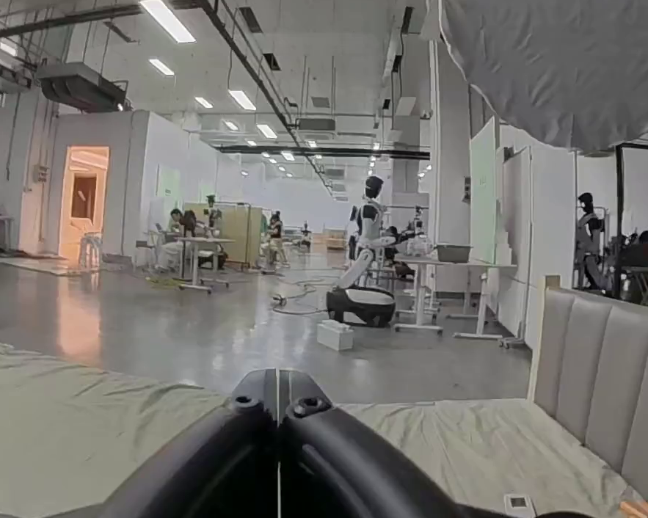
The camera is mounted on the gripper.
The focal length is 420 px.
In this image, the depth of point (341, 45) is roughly 7.563 m.
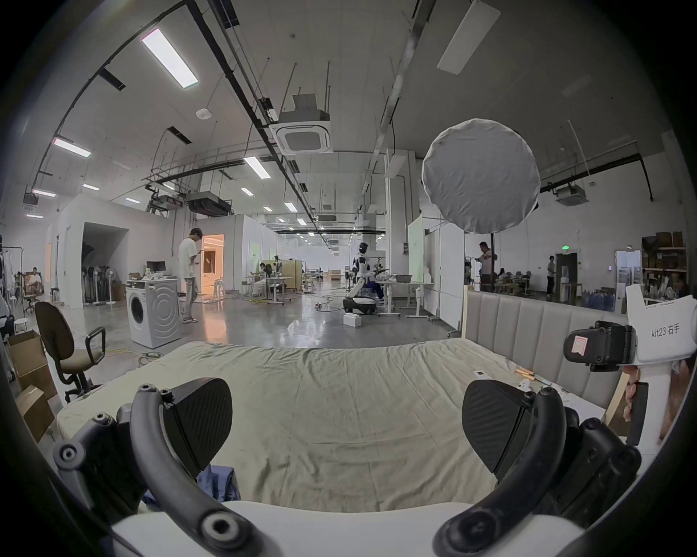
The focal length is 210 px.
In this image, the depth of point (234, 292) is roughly 6.442 m.
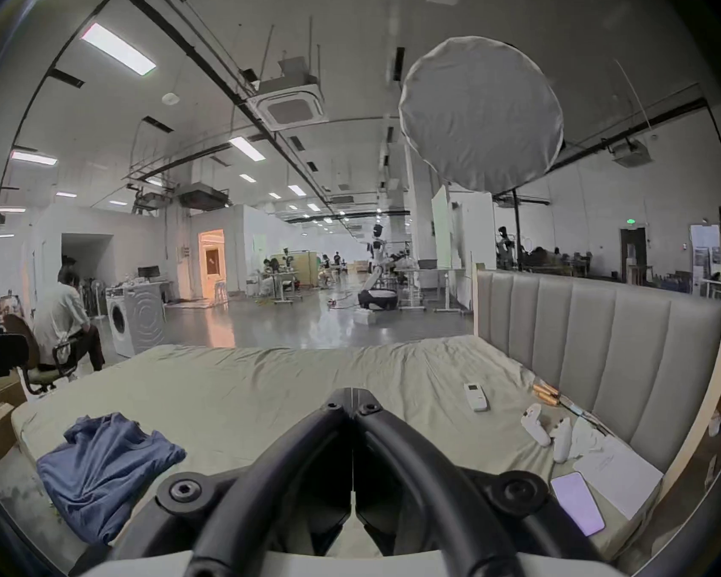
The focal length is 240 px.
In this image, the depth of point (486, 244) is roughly 2.686 m.
